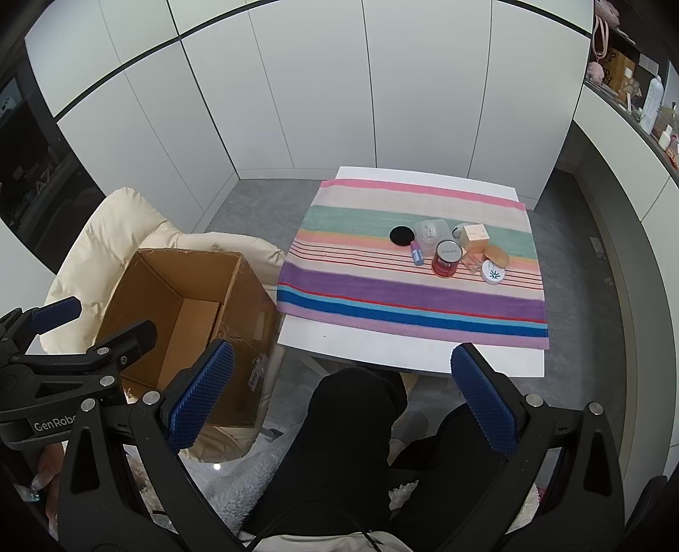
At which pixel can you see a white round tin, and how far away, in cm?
(493, 271), 49.7 cm

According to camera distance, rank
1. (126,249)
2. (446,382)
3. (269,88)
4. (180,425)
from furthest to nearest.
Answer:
(269,88)
(446,382)
(126,249)
(180,425)

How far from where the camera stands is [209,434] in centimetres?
39.2

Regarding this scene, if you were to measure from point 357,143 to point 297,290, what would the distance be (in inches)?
36.46

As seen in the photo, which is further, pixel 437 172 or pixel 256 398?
pixel 437 172

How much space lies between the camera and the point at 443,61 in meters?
0.71

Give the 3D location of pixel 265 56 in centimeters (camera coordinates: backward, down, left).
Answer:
(-83.5, -93.1, 33.1)

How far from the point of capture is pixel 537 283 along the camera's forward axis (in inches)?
18.82

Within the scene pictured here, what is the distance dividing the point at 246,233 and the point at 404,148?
0.90 m

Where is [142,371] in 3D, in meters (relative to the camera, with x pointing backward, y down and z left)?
(-0.447, 0.242, 0.465)

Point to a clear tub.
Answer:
(431, 232)

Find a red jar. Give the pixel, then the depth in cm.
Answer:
(446, 259), 47.7 cm

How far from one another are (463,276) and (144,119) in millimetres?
1336

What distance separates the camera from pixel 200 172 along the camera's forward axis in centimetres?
122.3

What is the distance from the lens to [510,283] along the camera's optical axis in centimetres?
49.1

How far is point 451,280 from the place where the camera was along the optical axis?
1.693ft

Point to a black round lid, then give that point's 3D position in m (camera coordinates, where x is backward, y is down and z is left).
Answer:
[401, 236], at (-0.584, -0.073, -0.140)

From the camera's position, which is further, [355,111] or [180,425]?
[355,111]

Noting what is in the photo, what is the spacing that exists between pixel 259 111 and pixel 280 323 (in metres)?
1.11

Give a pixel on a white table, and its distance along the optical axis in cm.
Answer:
(382, 346), 46.5 cm

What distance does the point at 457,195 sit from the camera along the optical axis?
643mm

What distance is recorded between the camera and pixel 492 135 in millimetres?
907

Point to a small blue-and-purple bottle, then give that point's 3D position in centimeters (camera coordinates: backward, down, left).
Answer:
(416, 252), at (-55.5, -3.5, -16.6)
